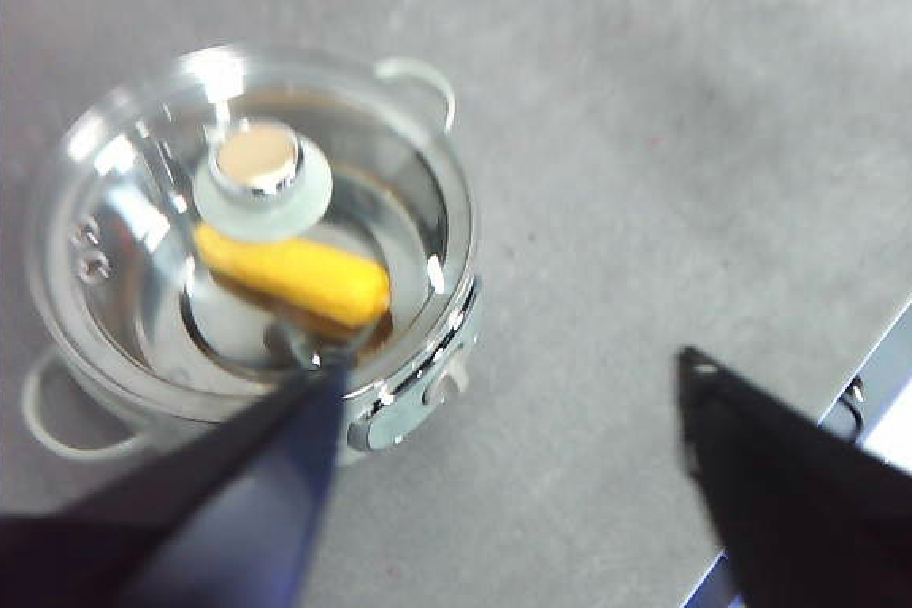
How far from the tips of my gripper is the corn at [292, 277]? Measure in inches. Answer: about 14.2 inches
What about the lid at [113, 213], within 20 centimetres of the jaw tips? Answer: no
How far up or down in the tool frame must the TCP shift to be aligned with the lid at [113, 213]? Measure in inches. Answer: 2.7 inches down
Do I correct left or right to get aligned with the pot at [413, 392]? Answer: left
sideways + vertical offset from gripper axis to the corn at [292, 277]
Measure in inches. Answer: 5.6 inches left, 4.8 inches down
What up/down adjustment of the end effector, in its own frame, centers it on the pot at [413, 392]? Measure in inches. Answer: 6.2 inches down
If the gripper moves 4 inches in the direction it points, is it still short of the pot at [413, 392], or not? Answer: yes
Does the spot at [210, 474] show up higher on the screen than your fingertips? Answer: no
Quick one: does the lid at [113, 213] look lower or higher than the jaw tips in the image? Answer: higher
